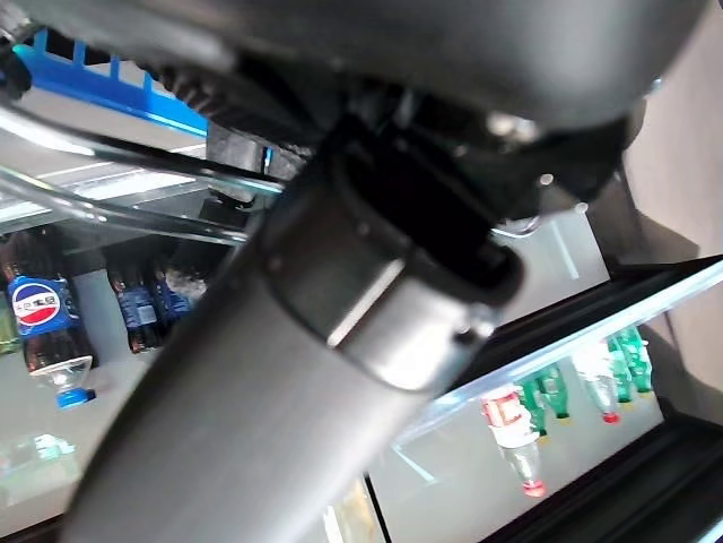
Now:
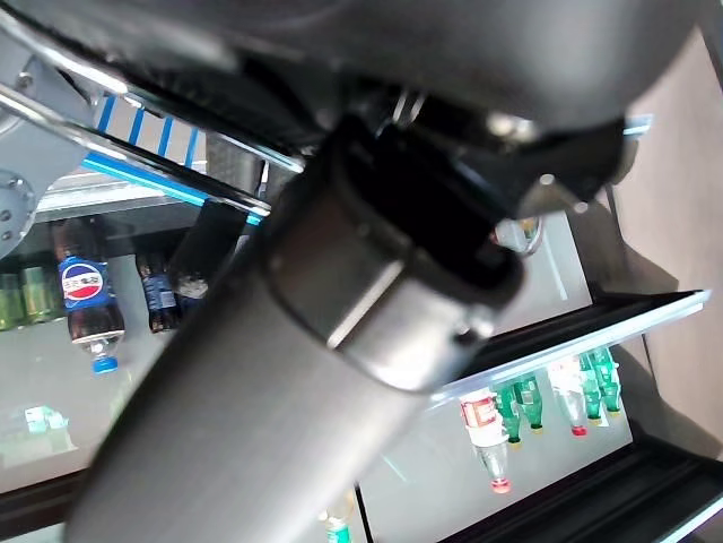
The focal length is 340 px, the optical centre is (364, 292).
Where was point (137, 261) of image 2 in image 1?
[109, 275]
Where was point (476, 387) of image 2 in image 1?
[496, 384]
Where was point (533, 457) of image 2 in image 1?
[562, 449]
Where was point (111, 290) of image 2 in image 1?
[71, 310]
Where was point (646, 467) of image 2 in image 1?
[683, 449]
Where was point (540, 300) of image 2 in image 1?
[550, 281]
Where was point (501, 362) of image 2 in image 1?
[523, 352]
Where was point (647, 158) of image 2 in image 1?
[655, 117]
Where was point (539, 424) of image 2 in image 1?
[565, 413]
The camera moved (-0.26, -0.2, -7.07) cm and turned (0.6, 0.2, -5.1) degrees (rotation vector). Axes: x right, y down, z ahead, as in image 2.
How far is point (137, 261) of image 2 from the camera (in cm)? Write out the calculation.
Match in image 1: (109, 275)
Lens distortion: small
Without the rotation = (109, 275) rotated by (-0.6, -0.2, 5.1) degrees = (110, 256)
Shift in x = 110 - 137 = -27 px
Pixels from centre = 110 - 364 = -254 px
Depth = (focal length · move right - pixels from centre · move ahead) / shift = (340 · (-0.26) - (-254) · (-7.07)) / (-27) = (-88.4 - 1795.78) / (-27) = -1884.18 / (-27) = 69.8 cm
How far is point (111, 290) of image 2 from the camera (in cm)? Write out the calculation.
Match in image 1: (71, 310)
Lens distortion: small
Without the rotation = (71, 310) rotated by (-0.6, -0.2, 5.1) degrees = (68, 287)
Shift in x = 68 - 111 = -43 px
Pixels from centre = 68 - 364 = -296 px
Depth = (focal length · move right - pixels from centre · move ahead) / shift = (340 · (-0.26) - (-296) · (-7.07)) / (-43) = (-88.4 - 2092.72) / (-43) = -2181.12 / (-43) = 50.7 cm
